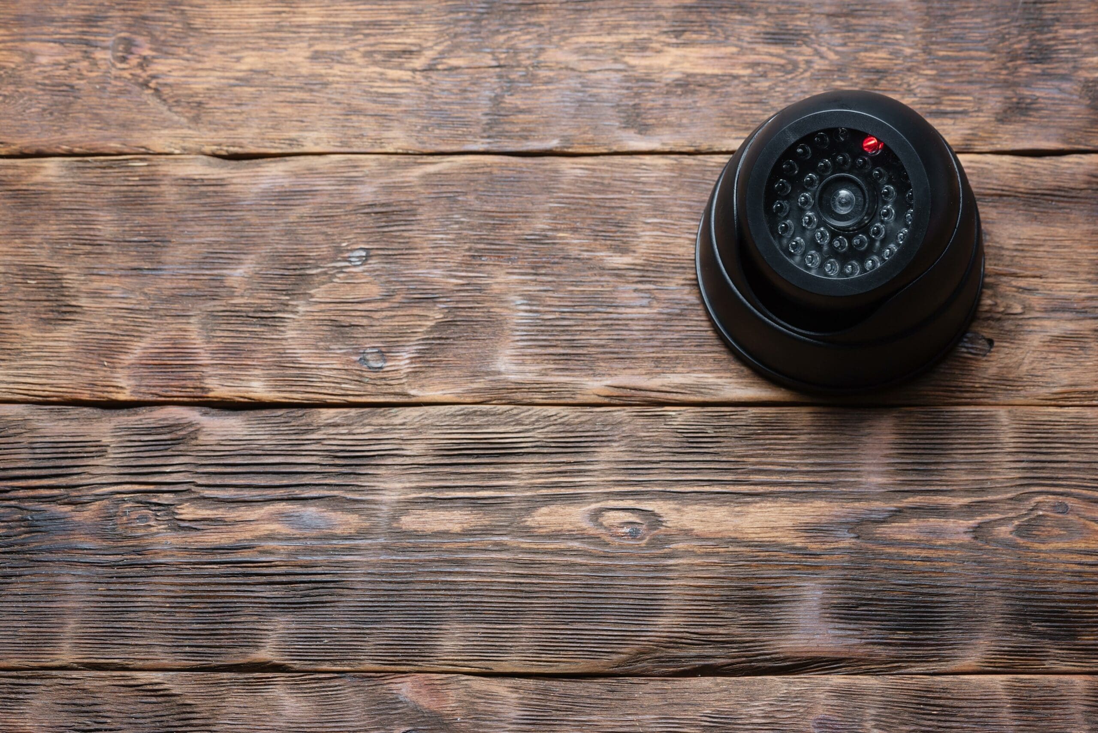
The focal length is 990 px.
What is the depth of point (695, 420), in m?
0.441
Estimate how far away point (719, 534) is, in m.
0.436
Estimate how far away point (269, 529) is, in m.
0.443
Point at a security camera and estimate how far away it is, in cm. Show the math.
Position in the image: (842, 245)
Edges: (814, 390), (871, 93)
Span in pixels = √((871 − 814)² + (390 − 93)²) = 302 px
Physical span ≈ 11.8 cm
Distance = focal length × physical span ÷ span in pixels = 990 × 11.8 ÷ 302 = 38.7 cm
